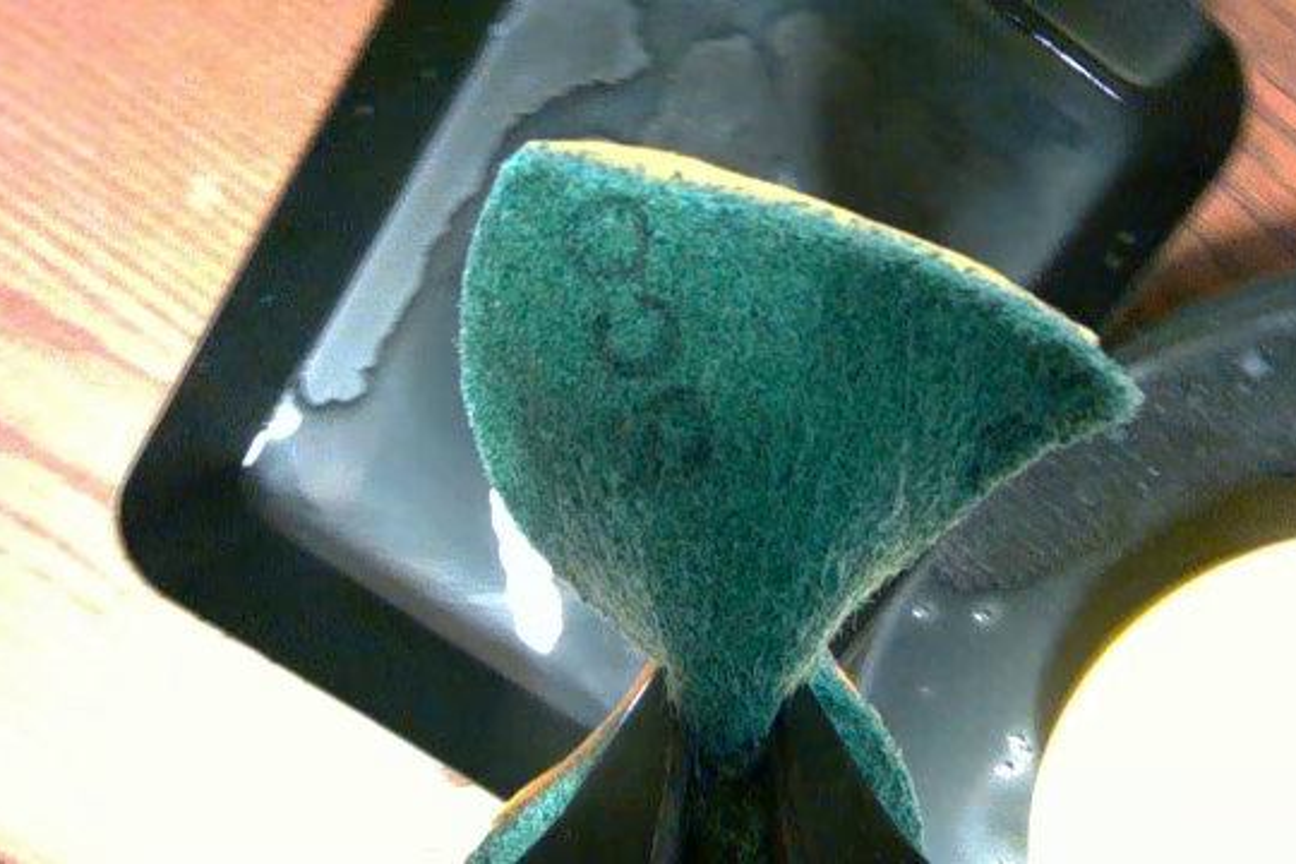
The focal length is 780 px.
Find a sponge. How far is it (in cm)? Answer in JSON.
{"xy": [764, 382], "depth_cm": 6.8}
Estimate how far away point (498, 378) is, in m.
0.076
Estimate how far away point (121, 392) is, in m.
0.239
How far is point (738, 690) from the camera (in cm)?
7.7
